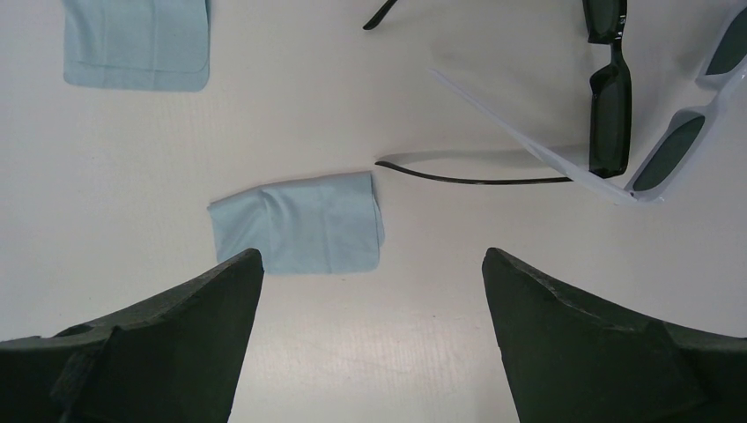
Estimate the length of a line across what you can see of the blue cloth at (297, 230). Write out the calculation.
Real size ≈ 7.1 cm
Opposite edges: (290, 181), (303, 273)
Size in the image = √((303 − 290)² + (273 − 181)²) = 93 px
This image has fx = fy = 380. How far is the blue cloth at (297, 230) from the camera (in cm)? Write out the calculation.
Distance = focal length × real size / size in the image = 380 × 7.1 / 93 = 29.0 cm
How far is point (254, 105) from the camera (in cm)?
29.0
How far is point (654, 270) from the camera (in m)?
0.248
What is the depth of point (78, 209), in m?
0.328
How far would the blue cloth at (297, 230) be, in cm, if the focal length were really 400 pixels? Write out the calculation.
Distance = focal length × real size / size in the image = 400 × 7.1 / 93 = 30.5 cm
